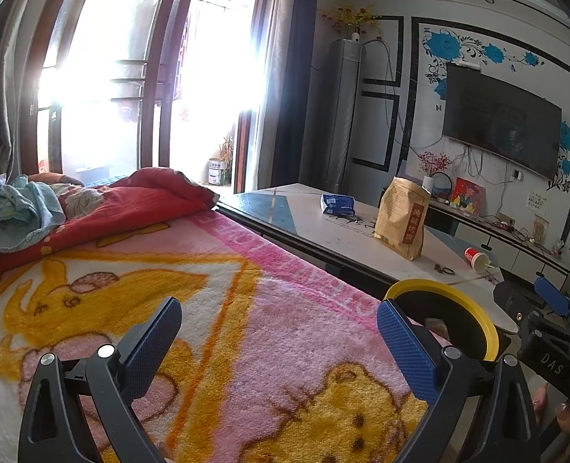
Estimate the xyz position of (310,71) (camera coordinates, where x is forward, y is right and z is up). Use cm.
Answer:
(183.7, 23.3, 144.5)

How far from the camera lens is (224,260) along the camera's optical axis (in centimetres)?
37.9

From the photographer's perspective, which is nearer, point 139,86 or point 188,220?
point 188,220

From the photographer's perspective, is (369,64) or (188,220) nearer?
(188,220)

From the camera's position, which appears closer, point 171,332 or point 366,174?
point 171,332

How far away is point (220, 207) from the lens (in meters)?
1.07

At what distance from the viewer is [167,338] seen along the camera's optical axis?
0.09 meters

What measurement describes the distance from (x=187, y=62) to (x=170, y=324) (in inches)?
99.16

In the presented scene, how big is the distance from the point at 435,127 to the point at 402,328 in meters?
2.44

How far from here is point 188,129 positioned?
2.24m

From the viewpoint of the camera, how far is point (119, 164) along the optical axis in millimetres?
1298

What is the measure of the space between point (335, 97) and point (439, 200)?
135.0 cm

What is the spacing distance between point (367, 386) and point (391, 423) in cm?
5.0

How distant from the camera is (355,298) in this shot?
333 millimetres

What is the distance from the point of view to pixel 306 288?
0.34 meters

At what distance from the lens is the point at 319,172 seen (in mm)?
2328

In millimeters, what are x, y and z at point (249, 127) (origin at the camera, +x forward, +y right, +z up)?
(1895, -297, 873)

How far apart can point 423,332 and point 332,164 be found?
2.32 meters

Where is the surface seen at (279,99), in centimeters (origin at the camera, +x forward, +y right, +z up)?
(170.4, -3.8, 103.3)

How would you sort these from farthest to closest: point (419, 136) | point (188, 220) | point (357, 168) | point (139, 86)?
point (357, 168), point (419, 136), point (139, 86), point (188, 220)

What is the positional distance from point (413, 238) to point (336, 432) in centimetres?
73.1

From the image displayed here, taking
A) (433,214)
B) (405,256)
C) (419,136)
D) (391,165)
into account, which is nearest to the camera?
(405,256)

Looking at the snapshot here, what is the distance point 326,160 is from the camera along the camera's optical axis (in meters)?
2.26
